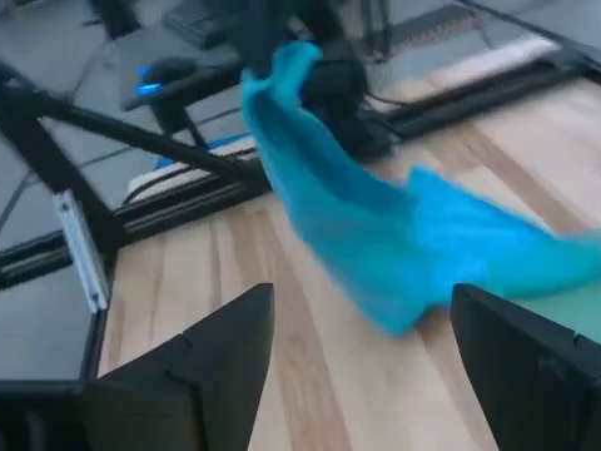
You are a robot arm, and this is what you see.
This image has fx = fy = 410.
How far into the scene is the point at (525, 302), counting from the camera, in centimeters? The camera is 35 centimeters from the point at (525, 302).
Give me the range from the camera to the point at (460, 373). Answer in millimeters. The point at (460, 373) sits about 326 millimeters away.
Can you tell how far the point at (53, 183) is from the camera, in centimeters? 51 centimeters.
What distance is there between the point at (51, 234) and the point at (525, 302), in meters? Just about 0.62 meters.
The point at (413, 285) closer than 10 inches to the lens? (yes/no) no
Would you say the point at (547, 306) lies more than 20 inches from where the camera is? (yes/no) no
